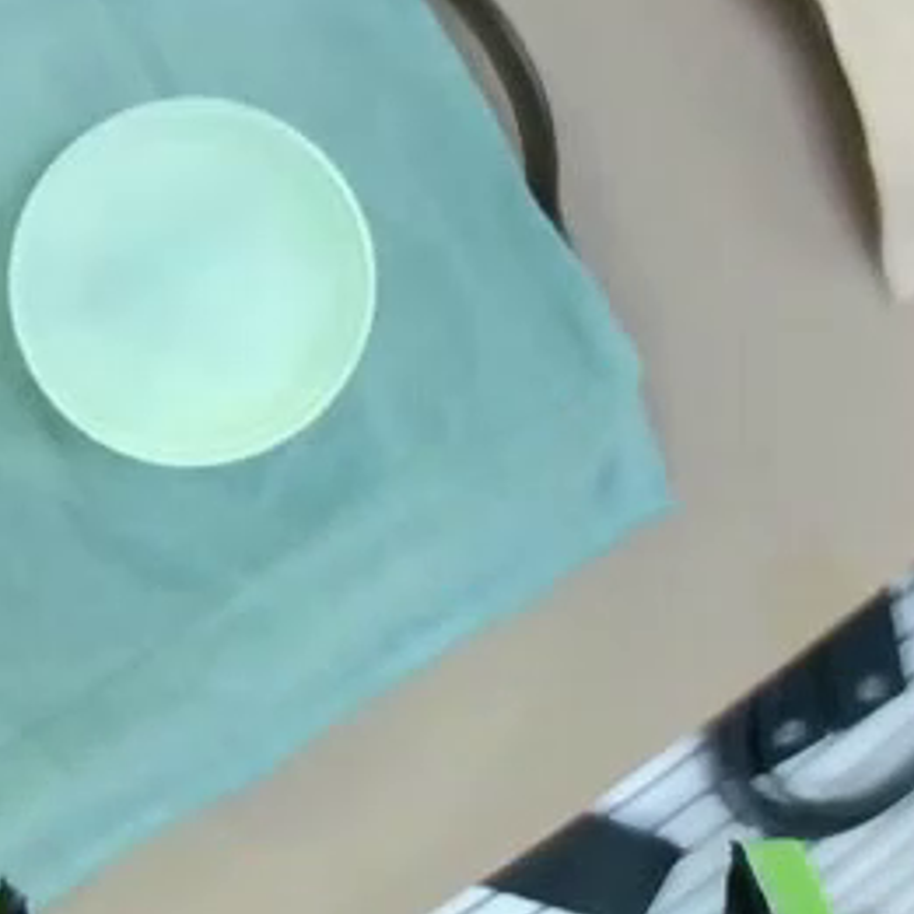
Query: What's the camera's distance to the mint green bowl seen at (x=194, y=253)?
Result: That's 39.3 cm.
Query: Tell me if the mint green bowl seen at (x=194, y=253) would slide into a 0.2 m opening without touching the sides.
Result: Yes
